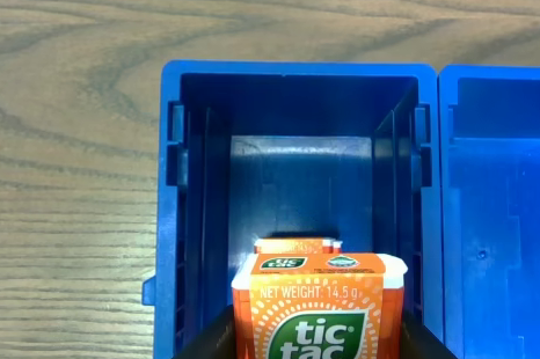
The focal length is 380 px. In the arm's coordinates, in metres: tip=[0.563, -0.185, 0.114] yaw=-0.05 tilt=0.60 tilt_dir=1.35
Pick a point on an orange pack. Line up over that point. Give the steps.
Orange pack: at (316, 300)
Going straight down, the gripper lands at: (311, 331)
Offset right in the image: about -0.001 m
Offset up in the image: about 0.012 m
Image right, in the arm's axes = (cos(yaw), sin(yaw)) = (cos(-0.05), sin(-0.05)) = (0.999, -0.050)
Image up, in the arm's axes = (-sin(yaw), cos(yaw)) = (0.050, 0.999)
Move = offset right * image right + offset up * image up = -0.001 * (0.999, -0.050) + 0.012 * (0.050, 0.999) = (0.000, 0.012) m
Goal = tip + move = (0.563, -0.185) + (0.000, 0.012) = (0.563, -0.173) m
Length of the move = sqrt(0.000^2 + 0.012^2) = 0.012 m
Lined up before the move (within 0.02 m)? 0.012 < 0.02, so yes
